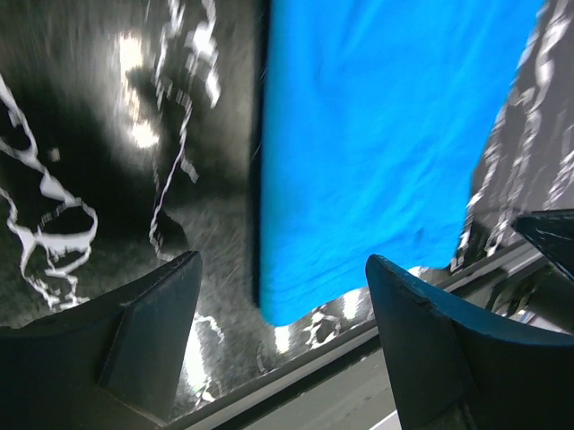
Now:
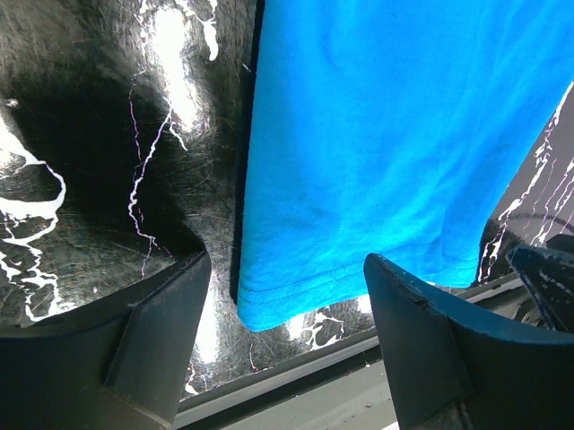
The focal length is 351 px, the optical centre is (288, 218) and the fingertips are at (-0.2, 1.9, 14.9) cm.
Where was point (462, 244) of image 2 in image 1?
[442, 230]
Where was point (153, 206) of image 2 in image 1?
[170, 231]
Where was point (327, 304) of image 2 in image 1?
[334, 297]
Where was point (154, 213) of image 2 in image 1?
[171, 237]
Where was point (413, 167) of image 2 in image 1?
[394, 170]
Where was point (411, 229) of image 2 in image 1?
[398, 223]
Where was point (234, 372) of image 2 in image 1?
[245, 375]
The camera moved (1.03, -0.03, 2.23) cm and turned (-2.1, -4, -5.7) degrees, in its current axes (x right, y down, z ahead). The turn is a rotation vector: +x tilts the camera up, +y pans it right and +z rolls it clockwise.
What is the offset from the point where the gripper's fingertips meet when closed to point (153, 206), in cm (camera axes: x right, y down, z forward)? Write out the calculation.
Match in image 1: (170, 231)
Lens distortion: small
With the camera's turn undone = (170, 231) rotated by (2.1, 4, 5.7) degrees = (197, 208)
Shift in x = 197 − 153 = 44 px
Pixels from centre = 197 − 288 = -91 px
Depth = (focal length × move right − pixels from centre × move ahead) ÷ shift = (351 × 1.03 − (-91) × 2.23) ÷ 44 = (361.53 − (-202.93)) ÷ 44 = 564.46 ÷ 44 = 12.8 cm
Right of the camera = (x − centre x) × depth ÷ focal length = (153 − 288) × 12.8 ÷ 351 = -4.9 cm
Down from the camera = (y − centre y) × depth ÷ focal length = (206 − 218) × 12.8 ÷ 351 = -0.4 cm
From the fingertips = (right, down, depth) − fingertips = (-4.9, -0.4, 12.8) − (-0.2, 1.9, 14.9) = (-4.7, -2.3, -2.1) cm
Between the fingers? no
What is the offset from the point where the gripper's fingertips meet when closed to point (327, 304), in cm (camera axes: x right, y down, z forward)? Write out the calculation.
Match in image 1: (334, 297)
Lens distortion: too large to triangulate
Depth ≈ 19.0 cm
Right of the camera = (x − centre x) × depth ÷ focal length = (327 − 288) × 19.0 ÷ 351 = 2.1 cm
Down from the camera = (y − centre y) × depth ÷ focal length = (304 − 218) × 19.0 ÷ 351 = 4.7 cm
From the fingertips = (right, down, depth) − fingertips = (2.1, 4.7, 19.0) − (-0.2, 1.9, 14.9) = (2.3, 2.8, 4.1) cm
Between the fingers? no
